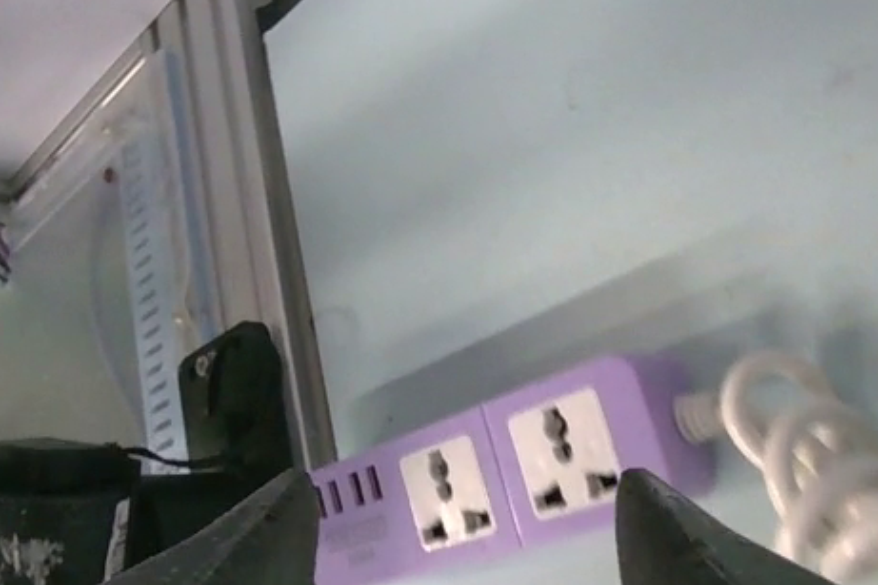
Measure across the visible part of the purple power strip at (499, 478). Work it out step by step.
True size ≈ 4.6 cm
Edges: (472, 410), (526, 544)
Apparent size = √((526 - 472)² + (544 - 410)²) = 144 px
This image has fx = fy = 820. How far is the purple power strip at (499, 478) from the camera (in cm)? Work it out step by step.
Distance from the camera = focal length × true size / apparent size = 820 × 4.6 / 144 = 26.2 cm
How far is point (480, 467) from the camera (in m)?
0.269
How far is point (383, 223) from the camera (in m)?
0.352
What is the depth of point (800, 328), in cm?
23.8
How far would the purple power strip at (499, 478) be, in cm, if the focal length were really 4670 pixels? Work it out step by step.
Distance from the camera = focal length × true size / apparent size = 4670 × 4.6 / 144 = 149.2 cm
